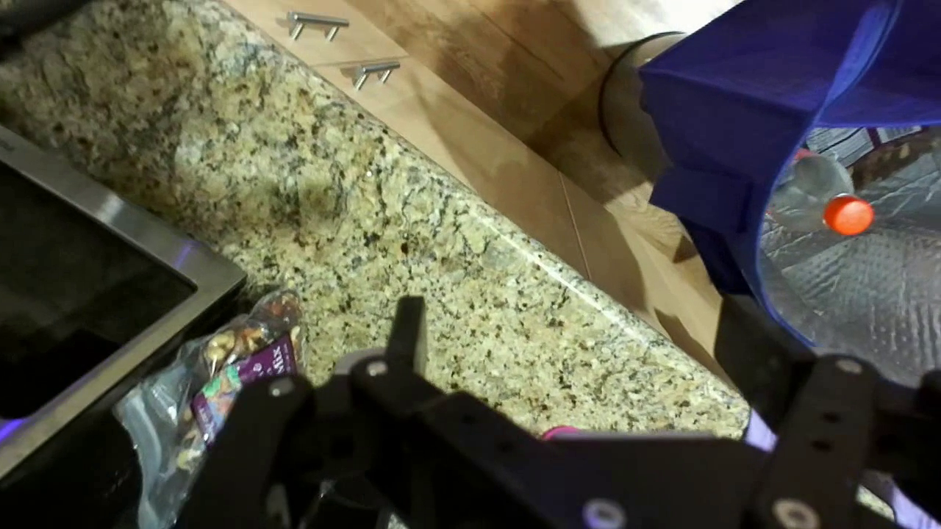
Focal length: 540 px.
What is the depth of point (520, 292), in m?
0.512
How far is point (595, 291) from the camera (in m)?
0.514
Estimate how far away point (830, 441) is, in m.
0.087
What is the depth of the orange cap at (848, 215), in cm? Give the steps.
Physical span: about 3.2 cm
Edges: (839, 234), (858, 197)
Apparent span = sqrt((858 - 839)^2 + (234 - 197)^2) = 42 px
Distance from the camera = focal length * physical span / apparent span = 540 * 3.2 / 42 = 41.1 cm
